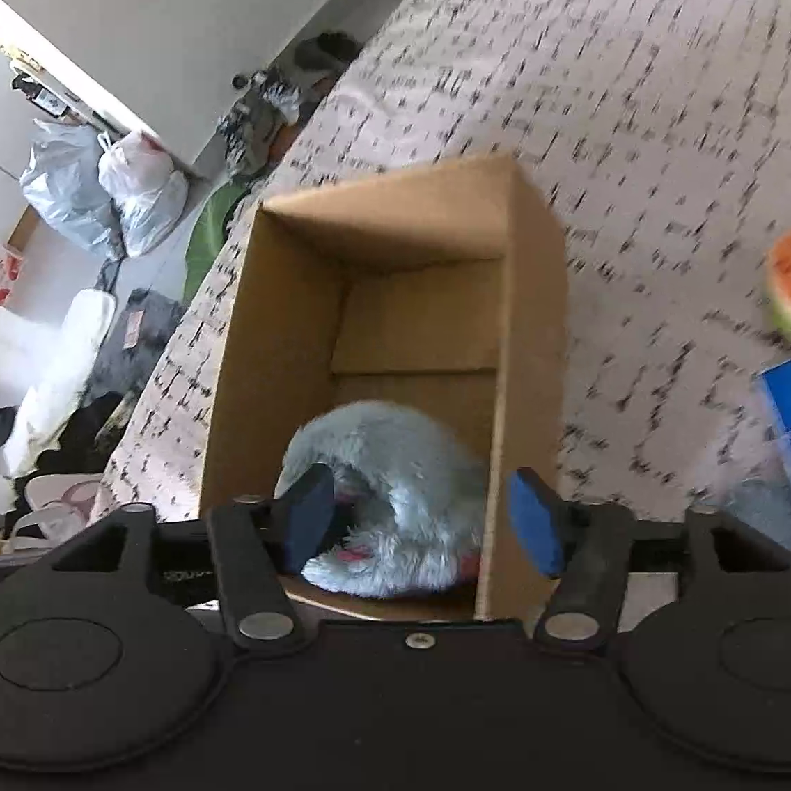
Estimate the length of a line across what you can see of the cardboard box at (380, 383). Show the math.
Actual span ≈ 17.4 cm
Endpoints: (219, 373), (561, 395)
Apparent span = √((561 - 219)² + (395 - 373)²) = 343 px
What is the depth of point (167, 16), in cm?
99.5
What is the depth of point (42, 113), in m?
1.133
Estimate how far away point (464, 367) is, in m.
0.293
